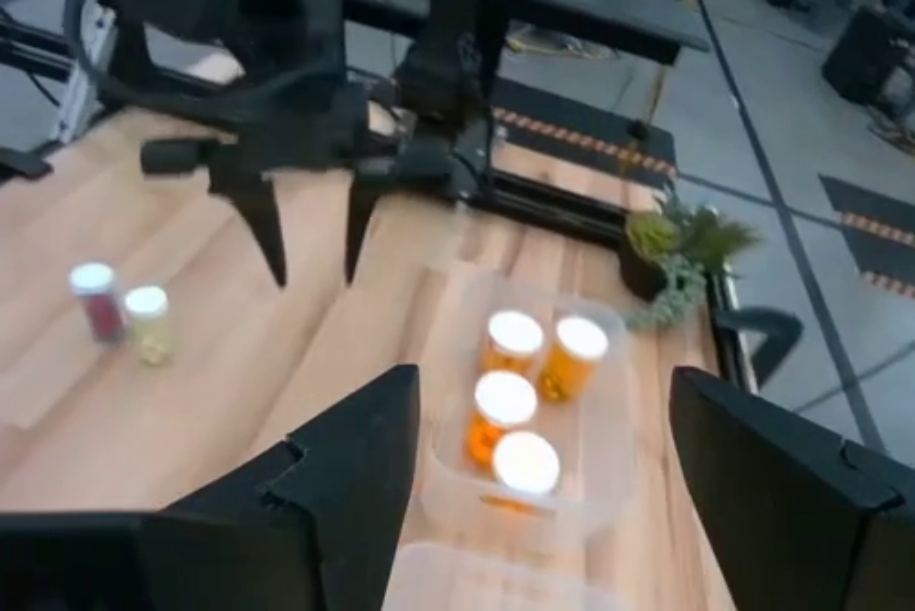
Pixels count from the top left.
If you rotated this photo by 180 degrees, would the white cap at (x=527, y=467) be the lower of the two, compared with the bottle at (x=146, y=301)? no
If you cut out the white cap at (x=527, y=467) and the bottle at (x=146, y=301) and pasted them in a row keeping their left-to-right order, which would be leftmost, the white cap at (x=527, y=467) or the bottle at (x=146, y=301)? the bottle
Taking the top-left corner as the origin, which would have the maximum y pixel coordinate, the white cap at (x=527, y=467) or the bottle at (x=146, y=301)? the white cap
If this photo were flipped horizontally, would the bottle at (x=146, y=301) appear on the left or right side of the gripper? right
